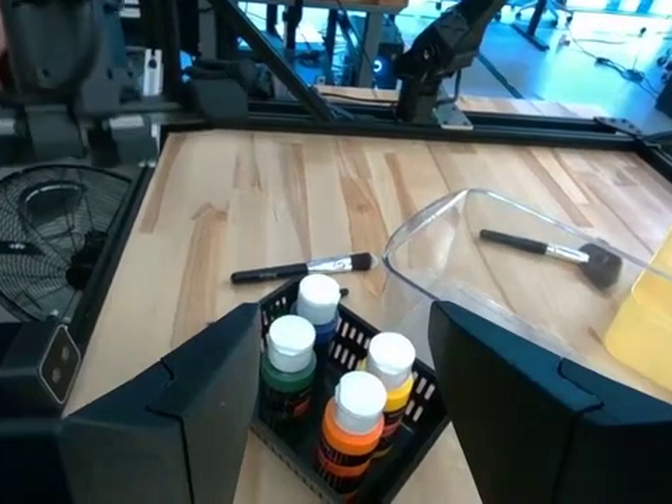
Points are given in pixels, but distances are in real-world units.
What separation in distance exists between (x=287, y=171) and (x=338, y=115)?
0.500 feet

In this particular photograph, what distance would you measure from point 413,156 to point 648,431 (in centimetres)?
63.3

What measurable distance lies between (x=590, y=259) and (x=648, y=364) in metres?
0.139

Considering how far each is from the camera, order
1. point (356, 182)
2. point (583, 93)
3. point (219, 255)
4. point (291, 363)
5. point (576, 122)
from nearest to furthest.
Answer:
point (291, 363) < point (219, 255) < point (356, 182) < point (576, 122) < point (583, 93)

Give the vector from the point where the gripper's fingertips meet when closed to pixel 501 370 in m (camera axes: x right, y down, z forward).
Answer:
(0.022, 0.001, -0.034)

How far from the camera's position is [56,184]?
102.1cm

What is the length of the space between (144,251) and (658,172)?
0.736 metres

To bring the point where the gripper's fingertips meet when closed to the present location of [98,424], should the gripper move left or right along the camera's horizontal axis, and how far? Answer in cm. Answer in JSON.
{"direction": "left", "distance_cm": 2.6}

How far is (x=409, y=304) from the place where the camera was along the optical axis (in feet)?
1.278

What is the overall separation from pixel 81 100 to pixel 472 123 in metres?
0.619

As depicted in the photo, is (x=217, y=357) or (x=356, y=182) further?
(x=356, y=182)

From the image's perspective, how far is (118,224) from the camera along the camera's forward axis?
0.465 metres

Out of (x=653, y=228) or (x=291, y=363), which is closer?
(x=291, y=363)

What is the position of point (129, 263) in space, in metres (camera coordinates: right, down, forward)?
(-0.198, 0.011, 0.427)

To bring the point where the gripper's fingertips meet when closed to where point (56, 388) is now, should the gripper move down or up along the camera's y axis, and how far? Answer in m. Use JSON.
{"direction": "down", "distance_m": 0.074}

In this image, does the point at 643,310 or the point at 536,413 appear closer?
the point at 536,413

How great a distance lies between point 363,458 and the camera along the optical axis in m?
0.257

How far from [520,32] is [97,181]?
4.595 metres

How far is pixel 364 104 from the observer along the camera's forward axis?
732 mm

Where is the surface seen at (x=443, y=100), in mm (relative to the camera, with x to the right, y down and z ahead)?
(167, -238, 722)

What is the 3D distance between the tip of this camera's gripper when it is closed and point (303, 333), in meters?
0.161

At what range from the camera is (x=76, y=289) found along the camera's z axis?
1154 millimetres

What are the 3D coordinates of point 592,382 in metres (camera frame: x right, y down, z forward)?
(0.037, 0.019, 0.068)

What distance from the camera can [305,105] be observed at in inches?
25.78

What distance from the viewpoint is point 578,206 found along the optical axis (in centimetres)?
60.6

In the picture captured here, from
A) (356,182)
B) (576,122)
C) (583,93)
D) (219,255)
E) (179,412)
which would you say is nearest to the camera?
(179,412)

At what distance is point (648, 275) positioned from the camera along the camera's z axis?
396 mm
